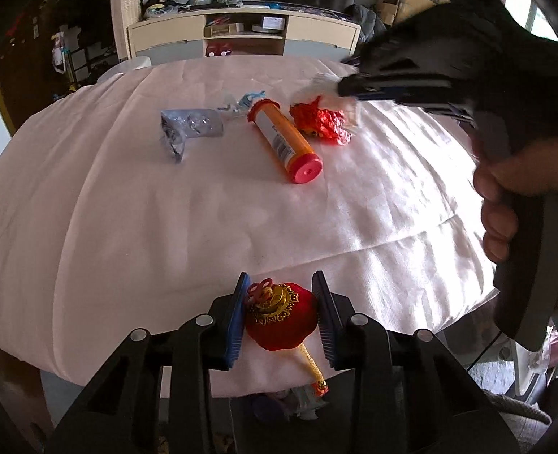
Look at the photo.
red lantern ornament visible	yes
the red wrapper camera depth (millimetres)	191
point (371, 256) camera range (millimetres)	151
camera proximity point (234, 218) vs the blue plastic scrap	point (234, 218)
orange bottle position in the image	(282, 141)
